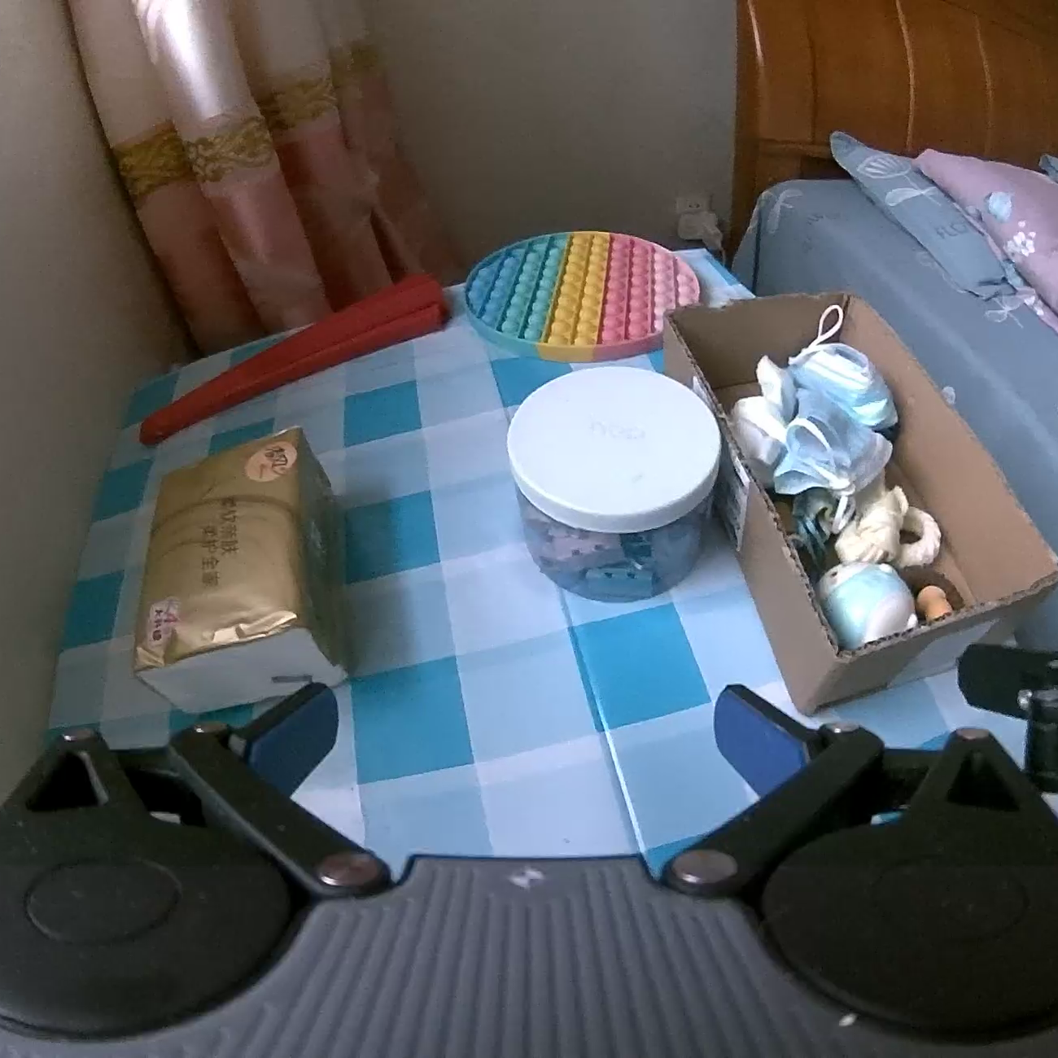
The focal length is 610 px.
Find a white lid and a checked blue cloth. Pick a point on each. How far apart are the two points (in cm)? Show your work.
White lid: pixel (612, 449), depth: about 26.9 cm
Checked blue cloth: pixel (513, 714), depth: about 27.3 cm
Difference in the image plane: about 12.9 cm
Depth difference = 27.3 - 26.9 = 0.4 cm
Distance = sqrt(difference in the image plane^2 + depth difference^2) = sqrt(12.9^2 + 0.4^2) = 12.9 cm
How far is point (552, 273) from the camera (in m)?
0.488
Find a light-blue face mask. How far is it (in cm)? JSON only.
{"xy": [833, 369], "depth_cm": 30.5}
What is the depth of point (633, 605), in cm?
30.1
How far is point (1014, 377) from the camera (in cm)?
54.9
